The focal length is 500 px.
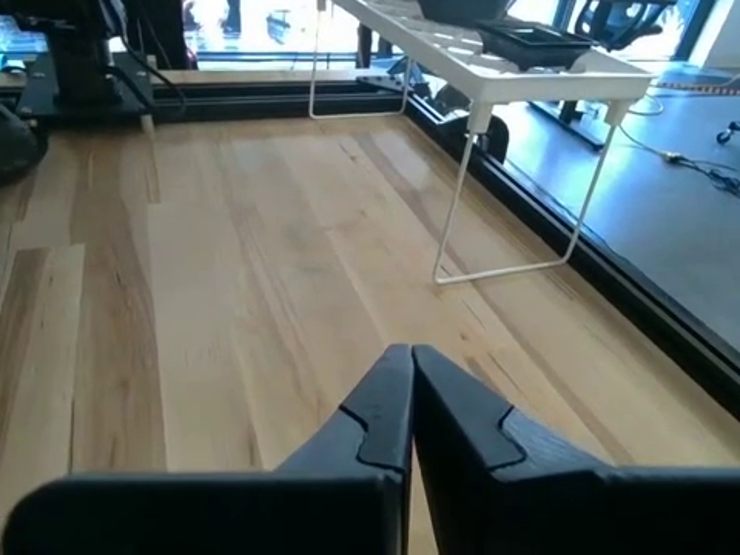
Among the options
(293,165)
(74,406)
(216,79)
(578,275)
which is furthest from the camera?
(216,79)

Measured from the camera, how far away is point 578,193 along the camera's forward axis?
2488 millimetres

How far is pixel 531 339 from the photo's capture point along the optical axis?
1.110 ft

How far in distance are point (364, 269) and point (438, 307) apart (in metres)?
0.07

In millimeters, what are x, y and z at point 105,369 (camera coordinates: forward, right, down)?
(281, -150, 52)

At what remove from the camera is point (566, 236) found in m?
0.42

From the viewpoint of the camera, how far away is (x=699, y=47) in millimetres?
3977

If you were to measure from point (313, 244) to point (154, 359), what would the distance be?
0.15m

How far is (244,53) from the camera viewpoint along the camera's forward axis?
3.26 meters

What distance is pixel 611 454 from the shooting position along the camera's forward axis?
272mm

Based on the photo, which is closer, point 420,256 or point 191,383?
point 191,383

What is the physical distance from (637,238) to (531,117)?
1.38 m

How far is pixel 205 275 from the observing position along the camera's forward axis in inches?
13.99

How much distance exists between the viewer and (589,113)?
11.117 ft

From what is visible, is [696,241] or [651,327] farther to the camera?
[696,241]

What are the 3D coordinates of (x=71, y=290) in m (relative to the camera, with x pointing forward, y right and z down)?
(0.327, -0.197, 0.009)

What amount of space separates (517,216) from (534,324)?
0.494 feet
